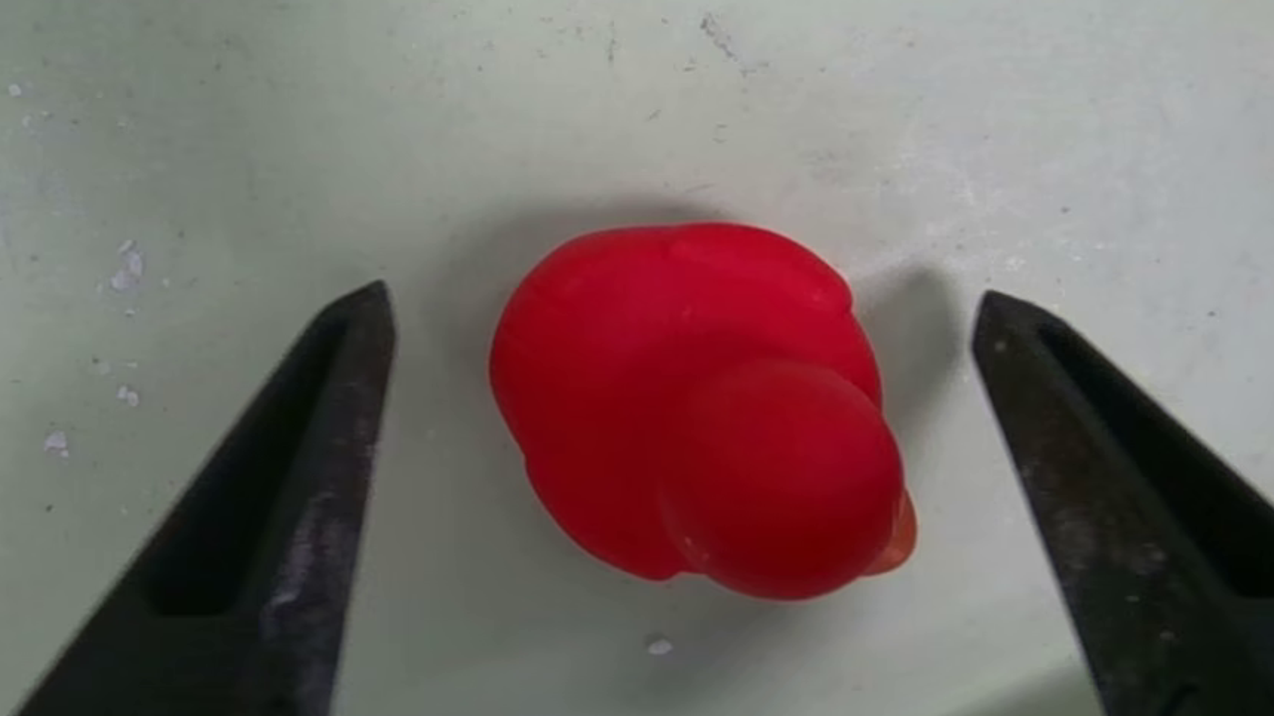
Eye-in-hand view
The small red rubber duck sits 110 millimetres from the camera.
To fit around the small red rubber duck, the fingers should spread 44 millimetres.
